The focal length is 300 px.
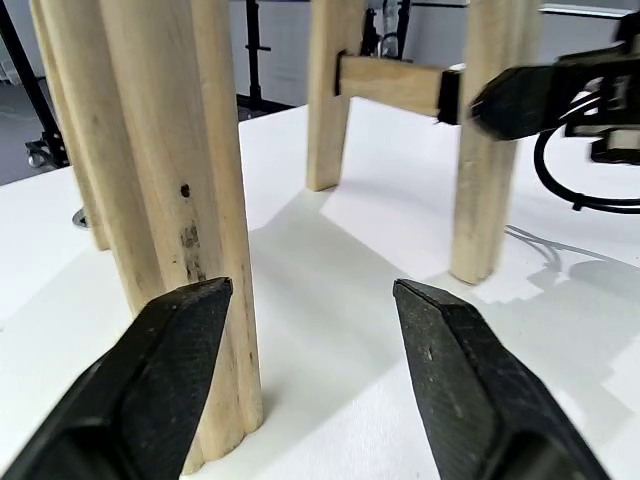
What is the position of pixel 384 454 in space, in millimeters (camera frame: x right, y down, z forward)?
(28, 83, 131)

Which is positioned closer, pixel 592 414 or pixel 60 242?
pixel 592 414

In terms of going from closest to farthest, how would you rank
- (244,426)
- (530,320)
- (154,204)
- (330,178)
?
(154,204)
(244,426)
(530,320)
(330,178)

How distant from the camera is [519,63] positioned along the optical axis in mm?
155

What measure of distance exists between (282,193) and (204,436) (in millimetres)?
235

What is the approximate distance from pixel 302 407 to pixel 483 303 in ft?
0.450

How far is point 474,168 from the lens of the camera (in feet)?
0.603

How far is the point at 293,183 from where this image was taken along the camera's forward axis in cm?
32.7

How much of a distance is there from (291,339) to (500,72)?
17.8cm

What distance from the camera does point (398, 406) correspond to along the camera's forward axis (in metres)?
0.147

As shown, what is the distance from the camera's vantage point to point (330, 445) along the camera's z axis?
0.132 meters

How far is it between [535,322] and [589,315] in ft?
0.134

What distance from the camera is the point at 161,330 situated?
6.3 cm

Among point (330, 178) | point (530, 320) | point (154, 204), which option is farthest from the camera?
point (330, 178)

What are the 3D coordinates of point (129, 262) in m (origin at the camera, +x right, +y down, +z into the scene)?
(-0.059, 0.000, 0.094)

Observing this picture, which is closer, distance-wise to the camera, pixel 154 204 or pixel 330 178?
pixel 154 204

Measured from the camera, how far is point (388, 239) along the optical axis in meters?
0.255

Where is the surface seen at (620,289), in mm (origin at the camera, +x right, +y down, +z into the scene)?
(218, 20, 218)

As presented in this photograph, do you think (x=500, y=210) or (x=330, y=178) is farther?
(x=330, y=178)

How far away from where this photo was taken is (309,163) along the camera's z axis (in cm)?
30.4

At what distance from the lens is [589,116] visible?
159mm

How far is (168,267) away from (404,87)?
206mm

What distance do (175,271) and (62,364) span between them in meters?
0.114
